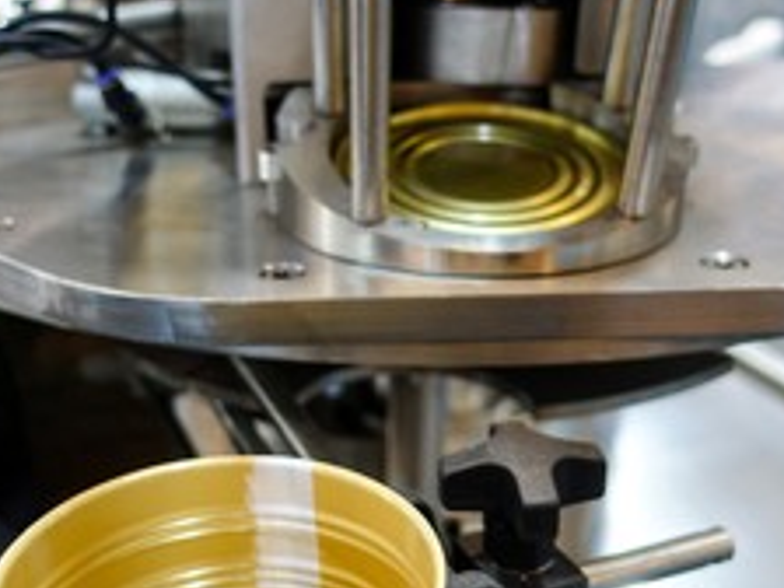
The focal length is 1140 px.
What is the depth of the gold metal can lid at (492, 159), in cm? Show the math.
Edge pixels: (387, 166), (622, 166)
Real size ~ 10.9 cm
Apparent size = 622 - 387 = 235 px
Distance = focal length * real size / apparent size = 1140 * 10.9 / 235 = 52.9 cm
